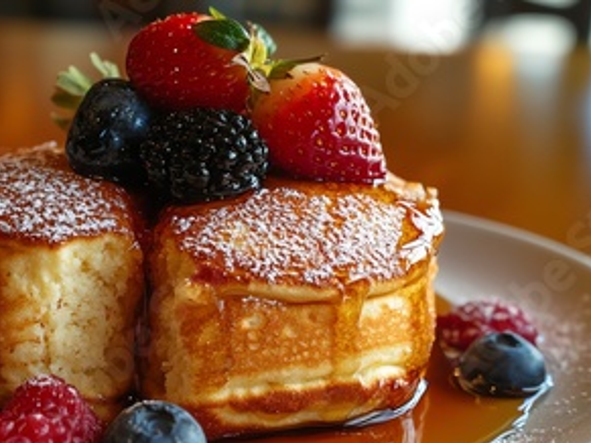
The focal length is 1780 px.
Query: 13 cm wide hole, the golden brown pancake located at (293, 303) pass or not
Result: yep
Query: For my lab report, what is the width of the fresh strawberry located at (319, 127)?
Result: 2.3 cm
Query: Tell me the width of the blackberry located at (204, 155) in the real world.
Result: 2.4 cm
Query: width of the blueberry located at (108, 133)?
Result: 2.0 cm
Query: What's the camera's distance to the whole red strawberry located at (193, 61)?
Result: 35.7 cm
